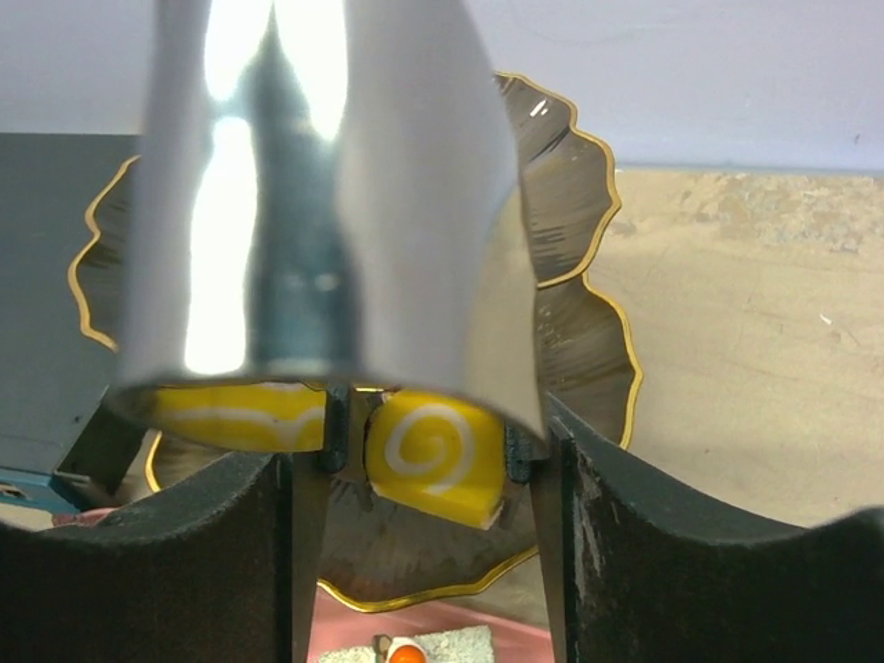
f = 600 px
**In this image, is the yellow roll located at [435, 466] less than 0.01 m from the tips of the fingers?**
No

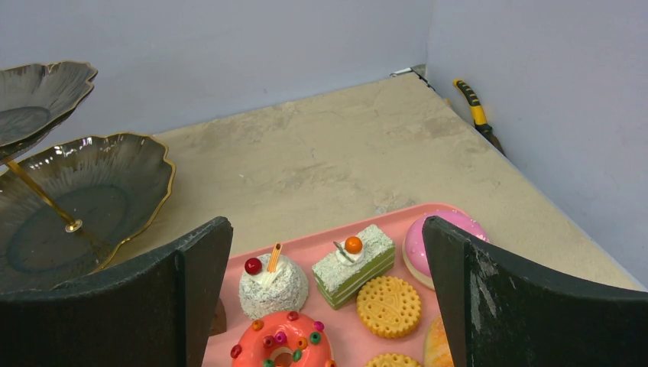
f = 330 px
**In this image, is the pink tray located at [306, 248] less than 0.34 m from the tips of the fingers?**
Yes

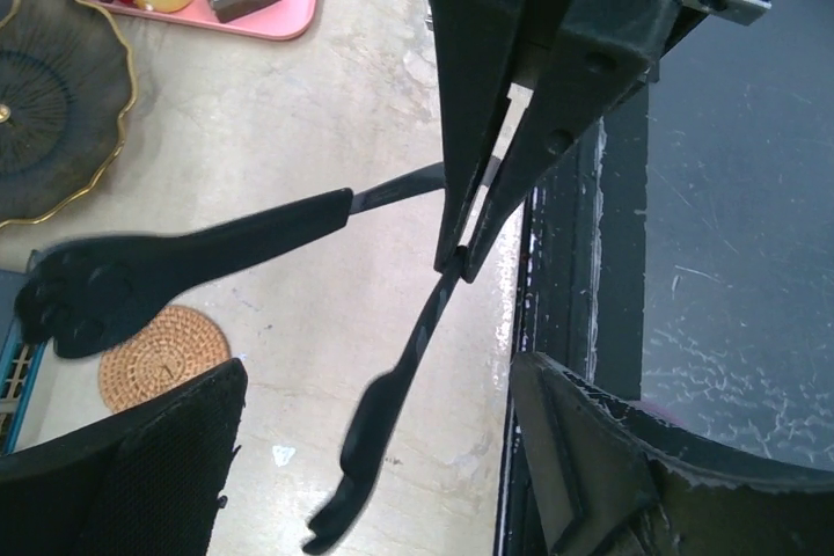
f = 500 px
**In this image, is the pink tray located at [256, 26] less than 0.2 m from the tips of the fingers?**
No

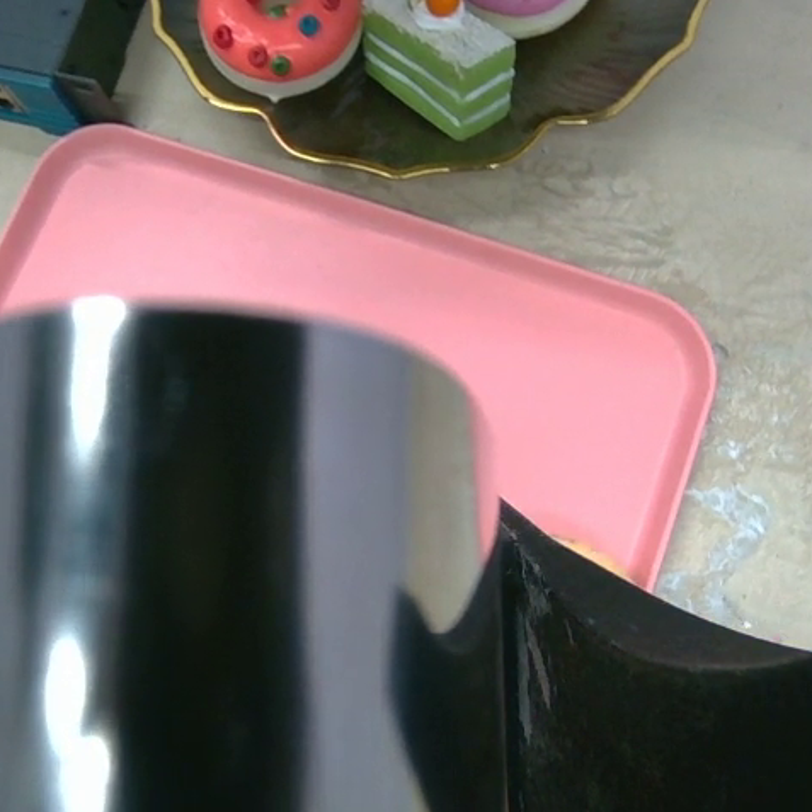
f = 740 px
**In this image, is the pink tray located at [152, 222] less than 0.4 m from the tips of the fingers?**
Yes

